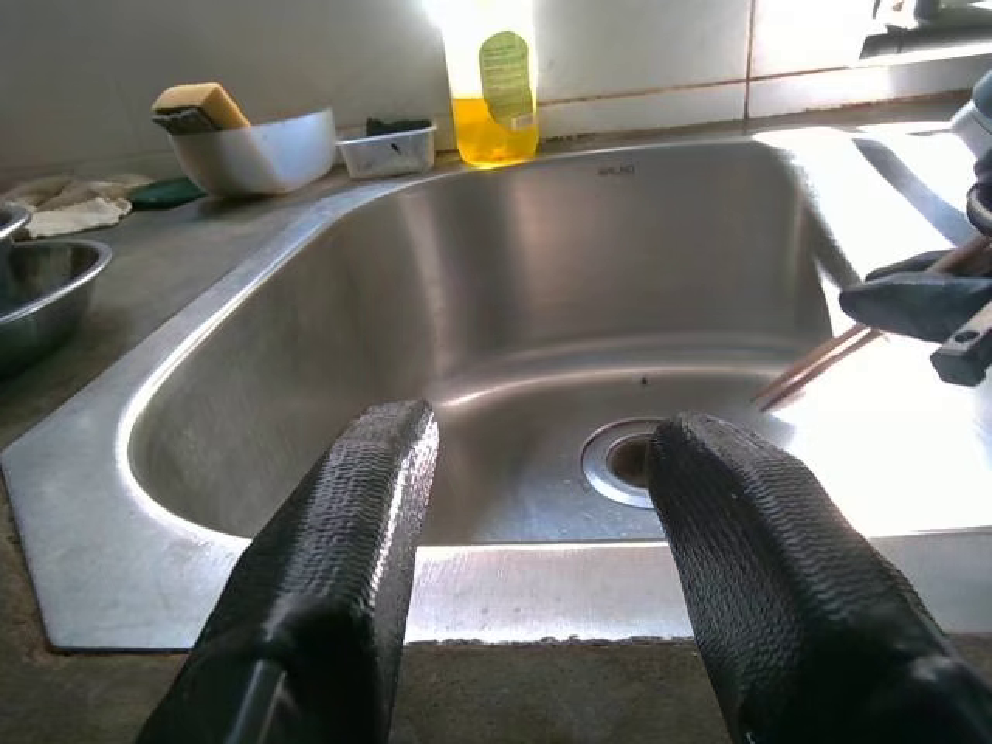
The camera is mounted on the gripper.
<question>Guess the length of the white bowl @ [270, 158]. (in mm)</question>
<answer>119 millimetres</answer>
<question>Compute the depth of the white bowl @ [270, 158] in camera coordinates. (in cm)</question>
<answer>48.3 centimetres</answer>
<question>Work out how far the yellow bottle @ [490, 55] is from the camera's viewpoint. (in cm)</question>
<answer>47.5 centimetres</answer>
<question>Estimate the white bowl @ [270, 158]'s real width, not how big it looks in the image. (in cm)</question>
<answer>5.1 centimetres</answer>
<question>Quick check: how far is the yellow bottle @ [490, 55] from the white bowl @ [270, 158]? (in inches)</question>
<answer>7.3 inches</answer>
